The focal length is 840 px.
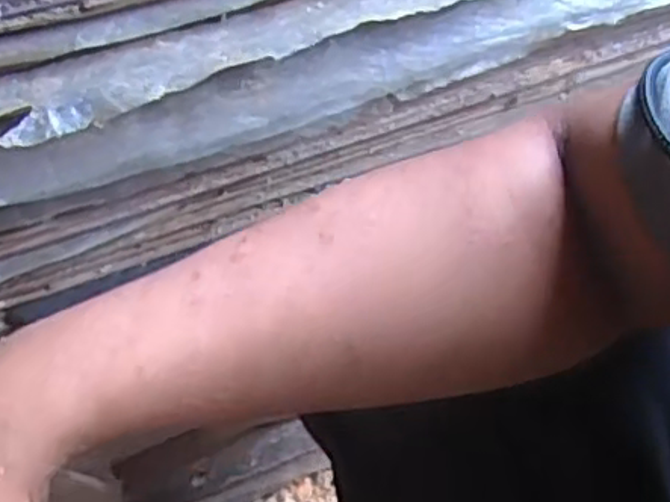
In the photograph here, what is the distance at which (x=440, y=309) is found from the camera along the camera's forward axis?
11.72 inches

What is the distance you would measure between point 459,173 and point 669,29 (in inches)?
10.15

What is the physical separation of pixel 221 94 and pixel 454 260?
0.467 feet

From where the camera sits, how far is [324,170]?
1.500ft

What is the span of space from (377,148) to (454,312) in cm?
18.1

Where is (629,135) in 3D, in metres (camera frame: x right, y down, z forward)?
(0.101, -0.040, 0.287)

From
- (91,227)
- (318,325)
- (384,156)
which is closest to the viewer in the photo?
(318,325)

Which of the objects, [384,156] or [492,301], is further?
[384,156]

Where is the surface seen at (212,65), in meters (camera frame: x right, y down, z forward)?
(-0.051, -0.077, 0.339)

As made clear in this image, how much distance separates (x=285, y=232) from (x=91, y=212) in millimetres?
148

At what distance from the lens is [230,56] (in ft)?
1.118

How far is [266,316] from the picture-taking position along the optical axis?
0.939 feet

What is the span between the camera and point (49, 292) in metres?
0.429

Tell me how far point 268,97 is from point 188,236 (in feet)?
0.319

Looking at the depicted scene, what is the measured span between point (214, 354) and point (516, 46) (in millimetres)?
240

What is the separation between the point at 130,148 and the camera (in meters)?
0.373

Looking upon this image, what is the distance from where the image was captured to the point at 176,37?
34.2 cm

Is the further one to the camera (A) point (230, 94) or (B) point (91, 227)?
(B) point (91, 227)

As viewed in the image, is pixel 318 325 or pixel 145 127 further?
pixel 145 127

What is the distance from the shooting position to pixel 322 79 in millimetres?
388

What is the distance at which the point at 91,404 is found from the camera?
0.895 feet

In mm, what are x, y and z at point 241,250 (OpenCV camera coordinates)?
(-33, -1, 298)

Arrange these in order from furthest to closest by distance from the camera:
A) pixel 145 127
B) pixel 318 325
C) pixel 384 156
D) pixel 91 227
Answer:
pixel 384 156
pixel 91 227
pixel 145 127
pixel 318 325
